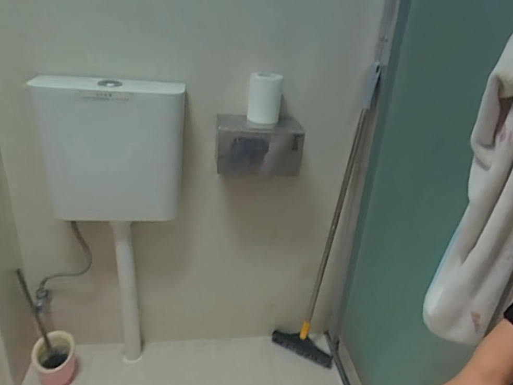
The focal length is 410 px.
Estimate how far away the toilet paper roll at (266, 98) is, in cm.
107.5
